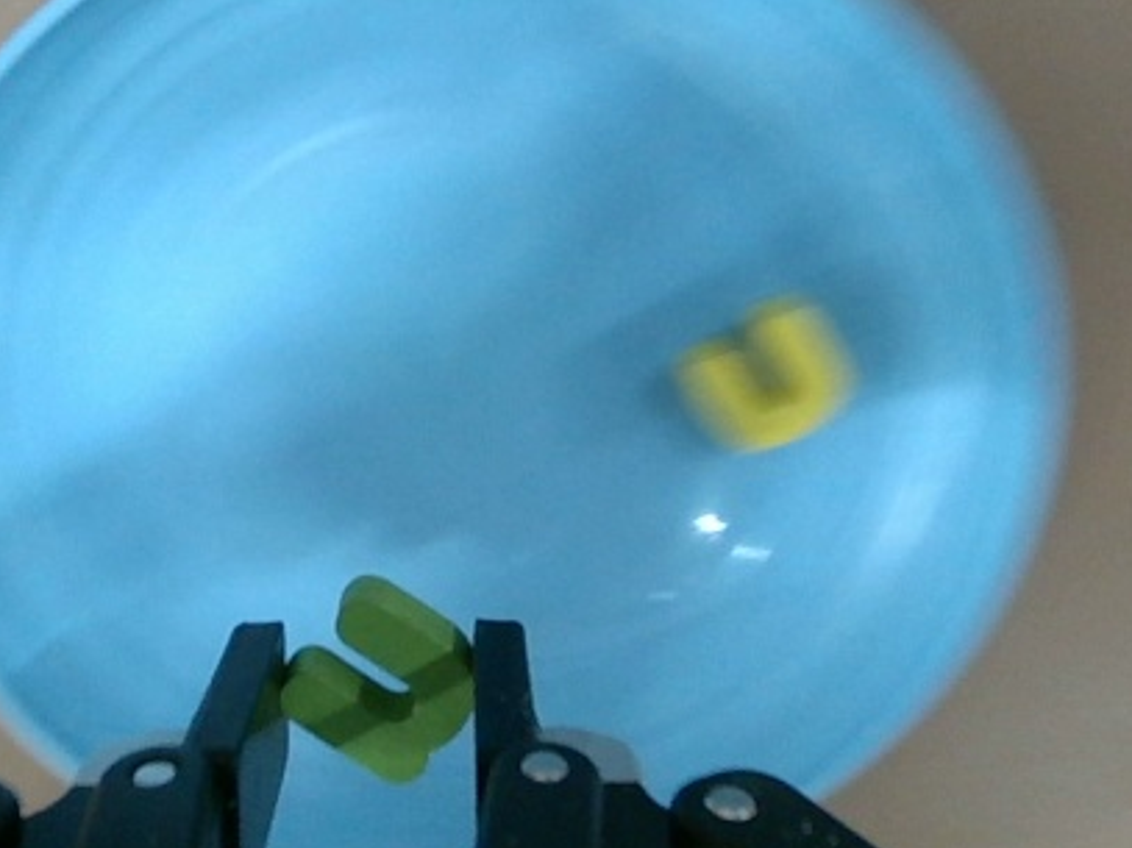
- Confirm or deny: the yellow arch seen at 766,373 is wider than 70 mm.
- No
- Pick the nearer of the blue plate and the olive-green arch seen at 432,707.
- Between the blue plate and the olive-green arch seen at 432,707, the lens is nearest to the olive-green arch.
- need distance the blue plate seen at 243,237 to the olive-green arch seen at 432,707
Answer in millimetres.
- The Euclidean distance from the blue plate to the olive-green arch seen at 432,707 measures 86 mm.
